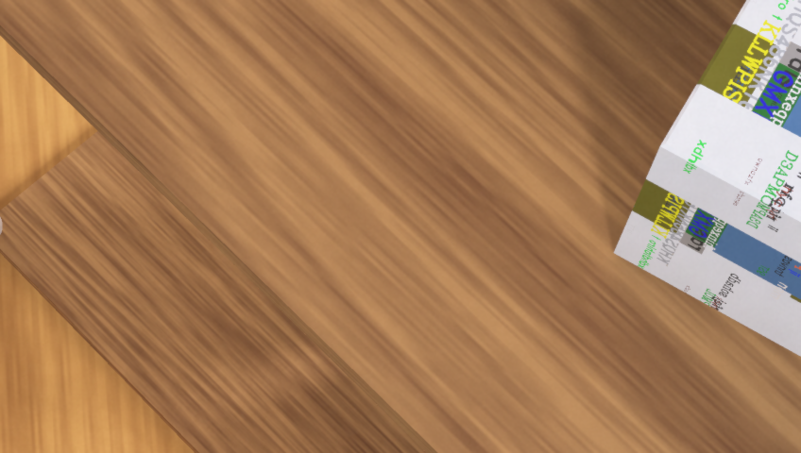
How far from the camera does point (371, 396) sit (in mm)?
424

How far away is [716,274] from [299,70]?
120 mm

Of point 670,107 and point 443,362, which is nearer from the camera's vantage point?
point 443,362

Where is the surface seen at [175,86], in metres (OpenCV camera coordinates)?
(-0.058, -0.036, 0.447)

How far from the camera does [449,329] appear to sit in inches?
16.72

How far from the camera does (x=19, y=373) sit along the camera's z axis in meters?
0.706

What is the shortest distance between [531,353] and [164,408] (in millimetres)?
301

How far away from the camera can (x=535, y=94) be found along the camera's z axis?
45.1 cm

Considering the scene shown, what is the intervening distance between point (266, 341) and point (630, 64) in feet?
0.952

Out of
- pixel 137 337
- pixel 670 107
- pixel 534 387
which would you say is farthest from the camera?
pixel 137 337

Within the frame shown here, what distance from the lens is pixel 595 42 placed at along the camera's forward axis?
458mm

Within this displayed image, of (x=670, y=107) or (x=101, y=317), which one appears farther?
(x=101, y=317)

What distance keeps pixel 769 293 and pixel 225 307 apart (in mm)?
344

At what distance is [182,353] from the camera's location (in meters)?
0.703

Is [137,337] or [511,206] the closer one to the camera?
[511,206]

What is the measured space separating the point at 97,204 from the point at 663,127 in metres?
0.340

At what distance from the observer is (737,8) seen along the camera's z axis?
465 mm

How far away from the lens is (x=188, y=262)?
2.358ft

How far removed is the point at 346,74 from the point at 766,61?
0.116 m

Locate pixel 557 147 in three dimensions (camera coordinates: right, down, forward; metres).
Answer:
(0.040, -0.020, 0.446)

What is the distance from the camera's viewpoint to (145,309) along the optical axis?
710mm

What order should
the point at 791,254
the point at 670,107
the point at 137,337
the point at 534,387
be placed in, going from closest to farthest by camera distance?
the point at 791,254
the point at 534,387
the point at 670,107
the point at 137,337

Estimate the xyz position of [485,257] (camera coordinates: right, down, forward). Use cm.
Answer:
(2.1, 0.8, 43.3)
